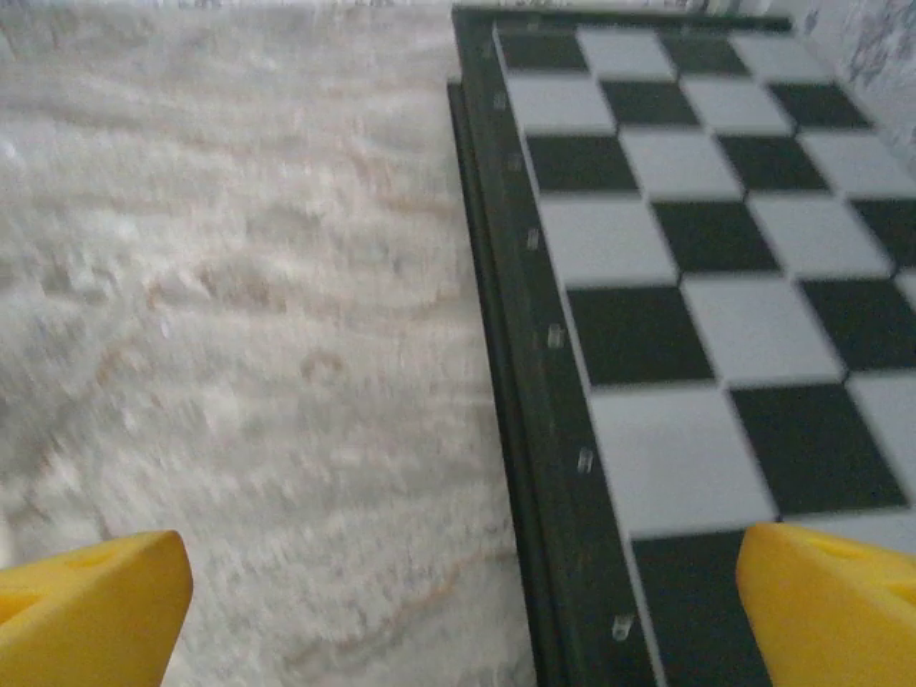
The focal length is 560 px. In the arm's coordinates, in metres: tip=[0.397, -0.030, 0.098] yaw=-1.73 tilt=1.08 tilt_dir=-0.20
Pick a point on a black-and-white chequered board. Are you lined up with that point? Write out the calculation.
Black-and-white chequered board: at (687, 286)
Spot straight below the gripper: (448, 637)
Error right in the picture ≈ 0.076 m
Error up in the picture ≈ 0.095 m
Picture right, in the arm's axes = (cos(yaw), sin(yaw)) = (cos(-1.73), sin(-1.73)) = (-0.159, -0.987)
Picture up, in the arm's axes = (-sin(yaw), cos(yaw)) = (0.987, -0.159)
Move = error right × picture right + error up × picture up = 0.076 × (-0.159, -0.987) + 0.095 × (0.987, -0.159) = (0.082, -0.090) m
Goal = tip + move = (0.397, -0.030) + (0.082, -0.090) = (0.479, -0.120) m
Distance to move = √(0.082² + (-0.090)²) = 0.122 m
Lined up (within 0.02 m)? 0.122 ≥ 0.02, so no
